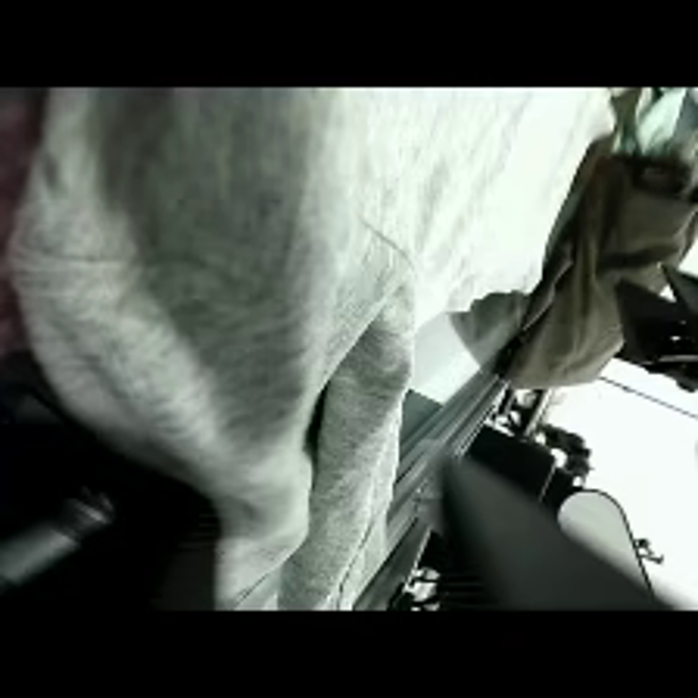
depth of the spot at pixel (646, 182): 71.3 cm
the spot at pixel (578, 285) observed depth: 79.5 cm
the spot at pixel (640, 303) z distance from camera: 71.9 cm
closer: the spot at pixel (506, 444) or the spot at pixel (578, 334): the spot at pixel (506, 444)
real distance the spot at pixel (646, 182) to the spot at pixel (506, 444): 28.9 cm
